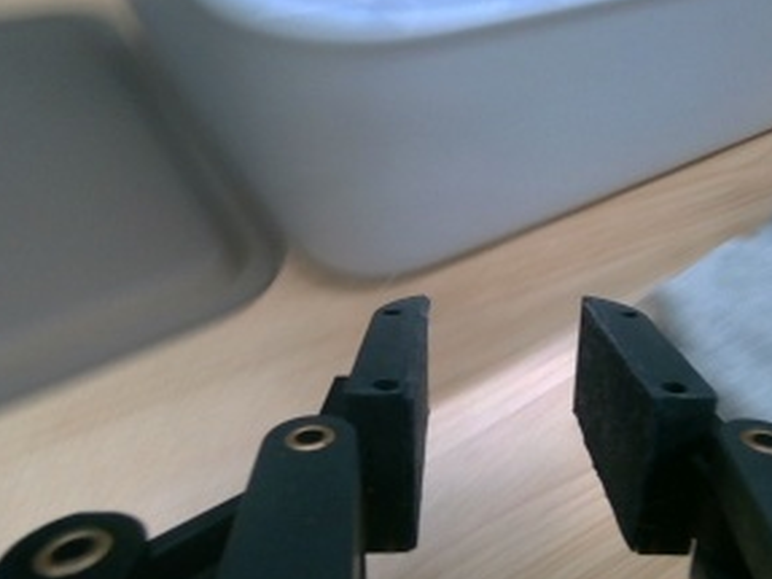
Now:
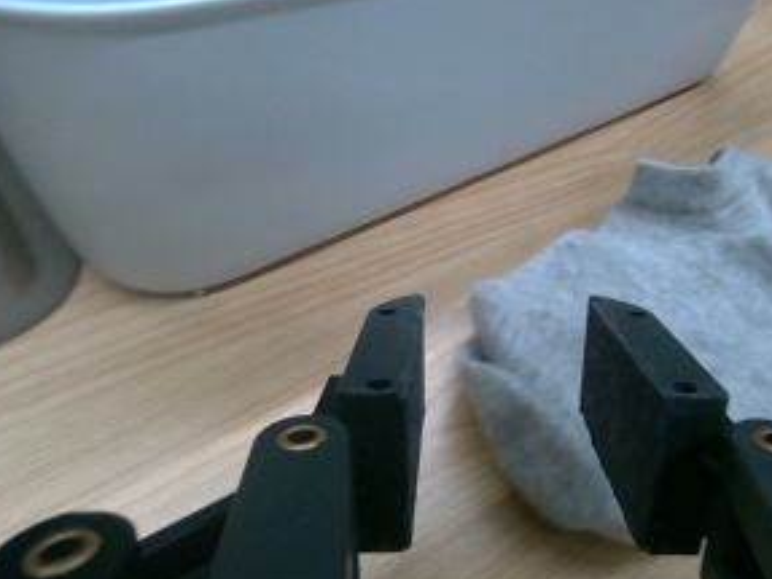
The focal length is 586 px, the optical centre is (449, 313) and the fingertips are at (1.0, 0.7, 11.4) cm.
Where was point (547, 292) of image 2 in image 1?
[714, 296]
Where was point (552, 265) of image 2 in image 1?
[715, 271]
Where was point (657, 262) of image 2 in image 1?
out of view
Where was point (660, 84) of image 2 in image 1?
out of view
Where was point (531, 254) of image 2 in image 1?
[693, 260]
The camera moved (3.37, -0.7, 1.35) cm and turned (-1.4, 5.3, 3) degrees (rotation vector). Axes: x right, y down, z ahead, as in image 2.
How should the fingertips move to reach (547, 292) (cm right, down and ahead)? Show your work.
Same point in image 1: (714, 296)
Lens distortion: small
With the camera's turn undone = (714, 296) rotated by (1.4, -5.3, -3) degrees = (650, 271)
Shift in x = 650 - 547 = 103 px
Pixels from centre = 650 - 449 = 201 px
Depth = (focal length × move right - pixels from centre × move ahead) / shift = (586 × 3.37 - 201 × 1.35) / 103 = (1974.82 - 271.35) / 103 = 1703.47 / 103 = 16.5 cm
Right of the camera = (x - centre x) × depth / focal length = (547 - 449) × 16.5 / 586 = 2.8 cm
Down from the camera = (y - centre y) × depth / focal length = (292 - 313) × 16.5 / 586 = -0.6 cm
Offset = (right, down, depth) - fingertips = (2.8, -0.6, 16.5) - (1.0, 0.7, 11.4) = (1.8, -1.3, 5.1) cm
Between the fingers? no
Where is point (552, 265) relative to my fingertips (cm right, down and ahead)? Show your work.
Same point in image 1: (715, 271)
Lens distortion: small
With the camera's turn undone = (715, 271) rotated by (1.4, -5.3, -3) degrees = (650, 246)
Shift in x = 650 - 552 = 98 px
Pixels from centre = 650 - 449 = 201 px
Depth = (focal length × move right - pixels from centre × move ahead) / shift = (586 × 3.37 - 201 × 1.35) / 98 = (1974.82 - 271.35) / 98 = 1703.47 / 98 = 17.4 cm
Right of the camera = (x - centre x) × depth / focal length = (552 - 449) × 17.4 / 586 = 3.1 cm
Down from the camera = (y - centre y) × depth / focal length = (265 - 313) × 17.4 / 586 = -1.4 cm
Offset = (right, down, depth) - fingertips = (3.1, -1.4, 17.4) - (1.0, 0.7, 11.4) = (2.1, -2.1, 6.0) cm
Between the fingers? no
